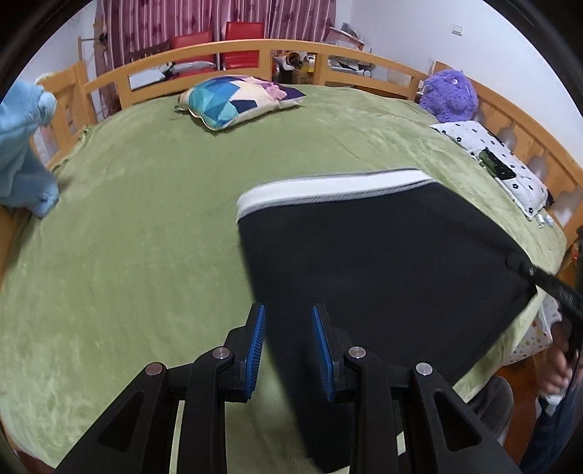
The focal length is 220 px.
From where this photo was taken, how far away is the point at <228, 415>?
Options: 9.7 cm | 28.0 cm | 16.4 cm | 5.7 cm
16.4 cm
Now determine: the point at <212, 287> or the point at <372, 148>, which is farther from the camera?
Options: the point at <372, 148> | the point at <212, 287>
the point at <372, 148>
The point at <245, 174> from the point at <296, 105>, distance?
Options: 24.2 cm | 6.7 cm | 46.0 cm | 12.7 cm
46.0 cm
